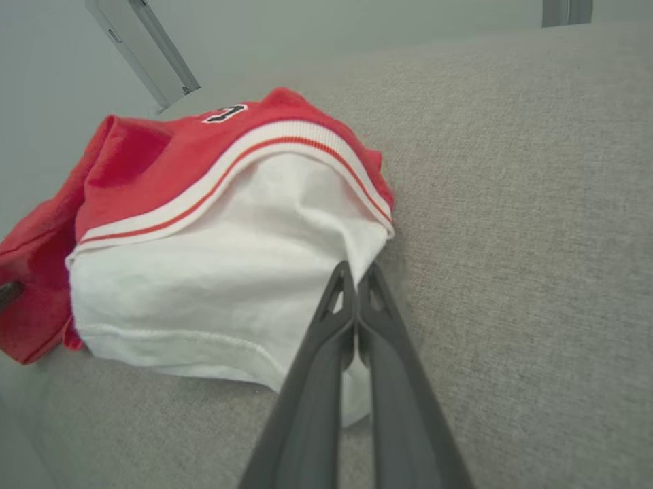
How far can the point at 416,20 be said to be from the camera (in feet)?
1.89

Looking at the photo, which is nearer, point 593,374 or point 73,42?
point 593,374

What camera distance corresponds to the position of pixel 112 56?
905 millimetres

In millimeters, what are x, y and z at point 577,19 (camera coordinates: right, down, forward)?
(375, -339, 462)

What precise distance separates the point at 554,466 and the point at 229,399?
5.15 inches

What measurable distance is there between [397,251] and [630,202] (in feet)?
0.34

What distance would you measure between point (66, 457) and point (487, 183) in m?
0.27

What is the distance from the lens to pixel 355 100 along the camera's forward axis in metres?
0.29

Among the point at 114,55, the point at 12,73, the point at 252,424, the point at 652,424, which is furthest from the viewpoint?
the point at 114,55

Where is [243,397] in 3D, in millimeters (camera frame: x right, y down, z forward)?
(-38, 71, 156)

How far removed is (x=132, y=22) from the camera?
89.4cm

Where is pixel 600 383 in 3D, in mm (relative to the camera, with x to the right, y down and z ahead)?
(91, 46, 103)

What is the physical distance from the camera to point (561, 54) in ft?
0.70

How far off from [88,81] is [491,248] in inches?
42.96

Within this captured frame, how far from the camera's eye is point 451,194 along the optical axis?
177 mm

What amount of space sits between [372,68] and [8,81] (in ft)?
2.78

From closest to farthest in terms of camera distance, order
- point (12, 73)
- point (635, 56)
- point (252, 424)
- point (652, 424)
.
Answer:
point (652, 424) < point (252, 424) < point (635, 56) < point (12, 73)

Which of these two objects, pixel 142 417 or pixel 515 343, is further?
pixel 142 417

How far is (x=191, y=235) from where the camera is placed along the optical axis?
0.427 ft

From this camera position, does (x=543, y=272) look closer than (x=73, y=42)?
Yes

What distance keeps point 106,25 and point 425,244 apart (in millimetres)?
1103

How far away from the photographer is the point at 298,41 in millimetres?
735

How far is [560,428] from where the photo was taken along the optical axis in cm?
10.2
